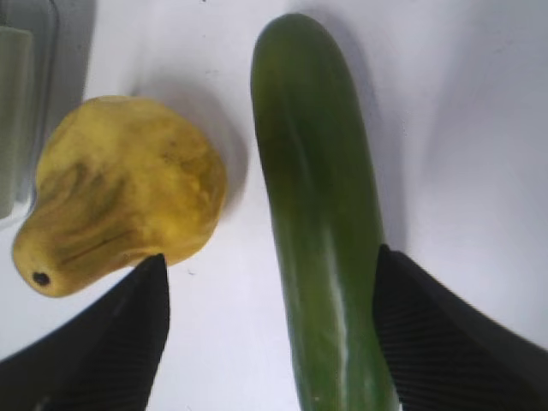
Q: What is the depth value of the pear?
(A) 80 mm
(B) 44 mm
(C) 145 mm
A: C
Q: In this picture, how far from the camera is the cucumber?
(A) 145 mm
(B) 918 mm
(C) 496 mm
(D) 268 mm
A: A
Q: In the real world, how wide is the pear?
(A) 68 mm
(B) 141 mm
A: A
